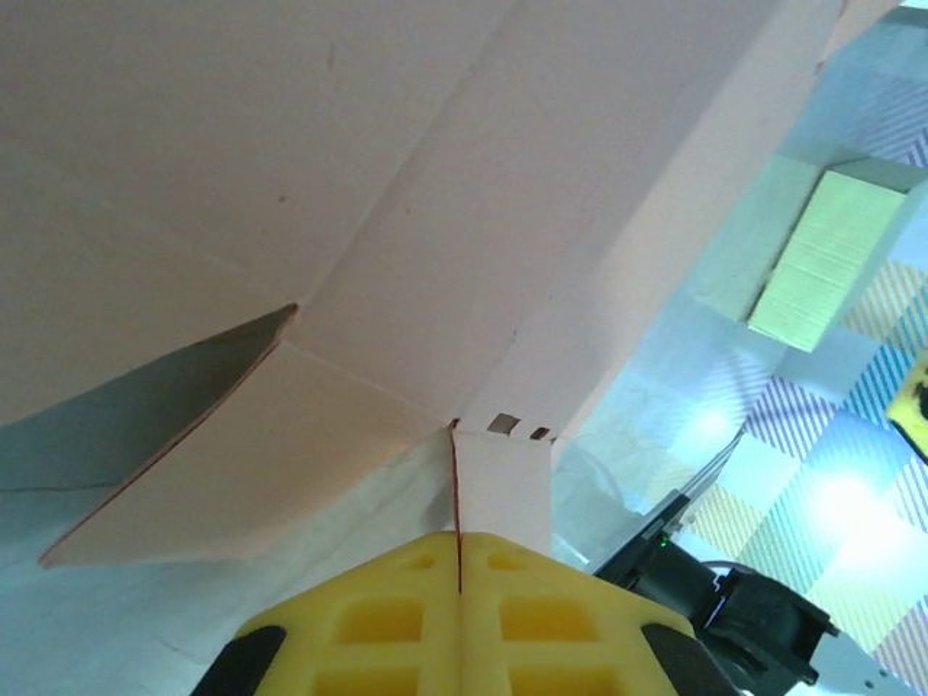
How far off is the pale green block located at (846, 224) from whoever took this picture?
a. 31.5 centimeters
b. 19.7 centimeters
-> a
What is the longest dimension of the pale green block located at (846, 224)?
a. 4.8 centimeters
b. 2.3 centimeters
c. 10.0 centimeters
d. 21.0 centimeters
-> c
